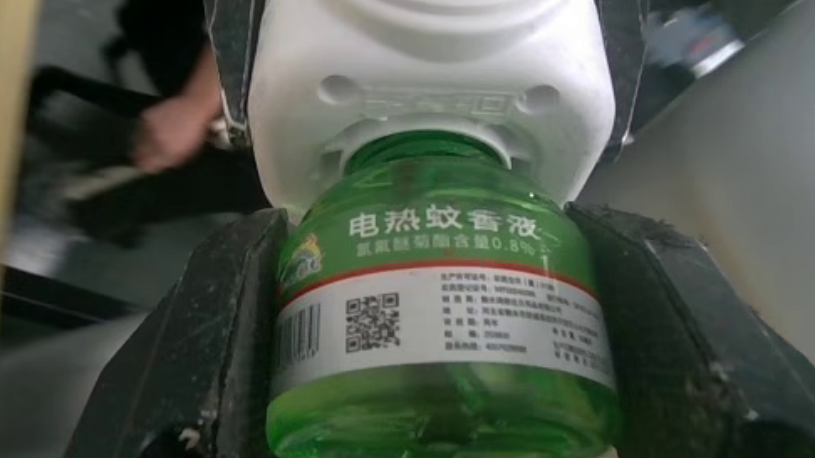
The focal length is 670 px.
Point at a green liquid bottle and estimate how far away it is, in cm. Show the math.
Position in the image: (438, 319)
Endpoints: (279, 306), (599, 306)
Span in pixels = 599 - 279 = 320 px
Physical span ≈ 3.4 cm
Distance = focal length · physical span / span in pixels = 670 · 3.4 / 320 = 7.1 cm
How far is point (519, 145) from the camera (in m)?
0.10
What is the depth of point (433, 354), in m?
0.07
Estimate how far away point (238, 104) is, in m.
0.10
